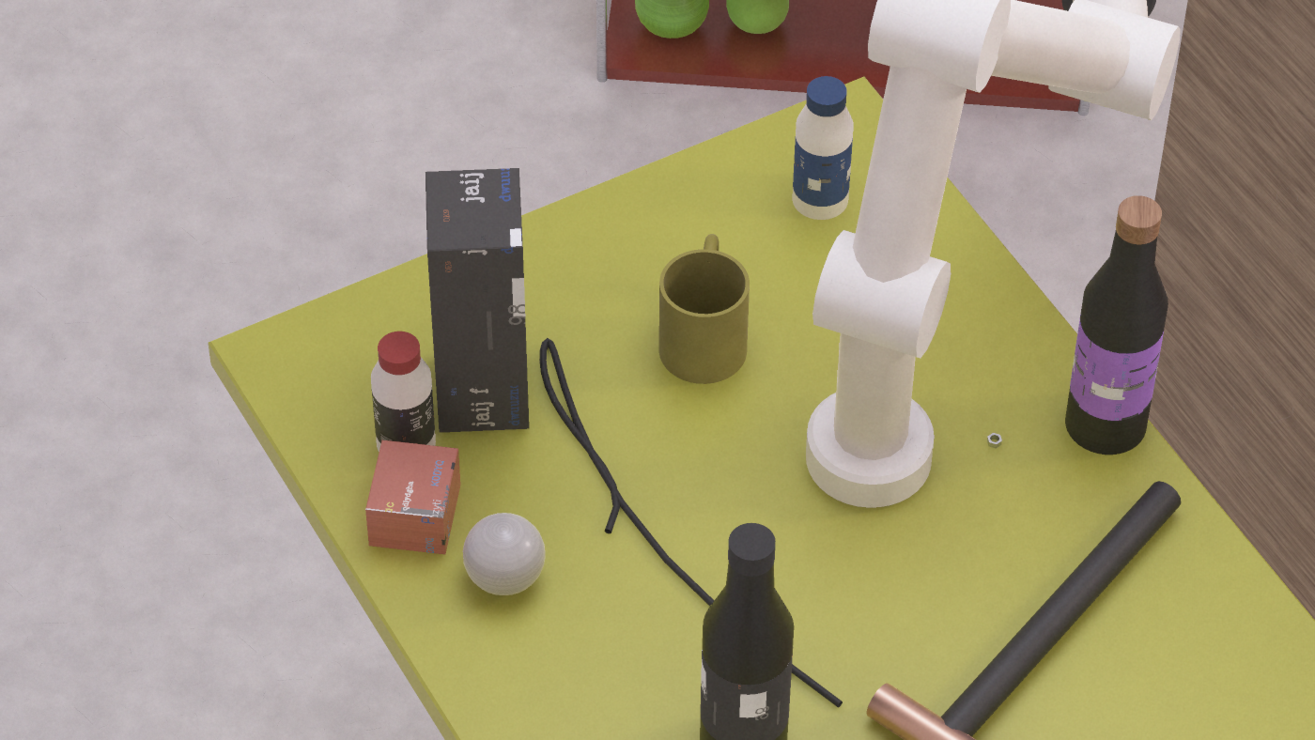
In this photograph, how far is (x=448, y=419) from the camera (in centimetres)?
262.3

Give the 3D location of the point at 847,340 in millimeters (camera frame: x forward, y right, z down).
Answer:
(2495, 132, -21)

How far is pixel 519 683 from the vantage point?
2.493 meters

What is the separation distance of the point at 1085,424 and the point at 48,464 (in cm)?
139.0

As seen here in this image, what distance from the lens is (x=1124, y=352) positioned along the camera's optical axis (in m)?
2.536

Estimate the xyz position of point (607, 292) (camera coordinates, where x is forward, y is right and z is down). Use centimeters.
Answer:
(272.3, -3.8, -5.9)

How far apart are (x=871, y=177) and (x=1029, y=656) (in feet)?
1.153

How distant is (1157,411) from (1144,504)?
33.24 inches

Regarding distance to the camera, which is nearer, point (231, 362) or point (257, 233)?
point (231, 362)

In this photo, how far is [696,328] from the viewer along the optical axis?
2.618 m

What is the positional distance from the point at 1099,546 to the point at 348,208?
150.4 cm

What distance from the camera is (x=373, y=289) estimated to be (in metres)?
2.723

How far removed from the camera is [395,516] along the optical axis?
8.321ft

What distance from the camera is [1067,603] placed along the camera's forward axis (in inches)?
98.76

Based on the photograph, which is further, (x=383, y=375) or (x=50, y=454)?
(x=50, y=454)

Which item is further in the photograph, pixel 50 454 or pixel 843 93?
pixel 50 454

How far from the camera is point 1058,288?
3802mm
